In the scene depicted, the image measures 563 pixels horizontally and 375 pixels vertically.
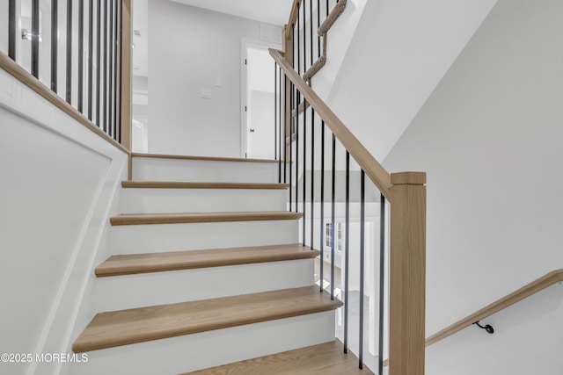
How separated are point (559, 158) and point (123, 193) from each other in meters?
2.42

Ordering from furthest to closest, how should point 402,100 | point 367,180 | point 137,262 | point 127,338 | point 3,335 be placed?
point 367,180, point 402,100, point 137,262, point 127,338, point 3,335

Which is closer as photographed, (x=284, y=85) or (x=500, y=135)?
(x=500, y=135)

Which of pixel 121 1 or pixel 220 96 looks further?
pixel 220 96

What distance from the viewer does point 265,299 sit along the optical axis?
138cm

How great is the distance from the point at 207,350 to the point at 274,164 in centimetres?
138

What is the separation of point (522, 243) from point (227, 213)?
1.84m

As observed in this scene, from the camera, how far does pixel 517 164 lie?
182cm

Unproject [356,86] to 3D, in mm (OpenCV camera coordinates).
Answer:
(505, -679, 1940)

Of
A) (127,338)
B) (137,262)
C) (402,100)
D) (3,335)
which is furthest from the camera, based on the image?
(402,100)

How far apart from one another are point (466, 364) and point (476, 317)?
0.53 meters

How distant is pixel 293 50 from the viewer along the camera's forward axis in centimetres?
254

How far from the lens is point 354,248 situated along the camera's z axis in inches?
234

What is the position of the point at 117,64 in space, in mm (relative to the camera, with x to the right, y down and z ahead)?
(-1031, -774, 1817)

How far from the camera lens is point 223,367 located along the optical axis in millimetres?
1172

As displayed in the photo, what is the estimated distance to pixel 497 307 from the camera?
175cm

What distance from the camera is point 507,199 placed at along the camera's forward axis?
1.91m

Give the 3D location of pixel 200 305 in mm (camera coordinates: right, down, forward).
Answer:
(-366, 531, 1302)

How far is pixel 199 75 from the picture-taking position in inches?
146

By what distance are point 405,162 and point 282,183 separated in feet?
4.52

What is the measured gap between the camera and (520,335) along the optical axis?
69.9 inches

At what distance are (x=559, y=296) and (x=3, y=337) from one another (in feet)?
7.73

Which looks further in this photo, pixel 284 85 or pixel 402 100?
pixel 284 85
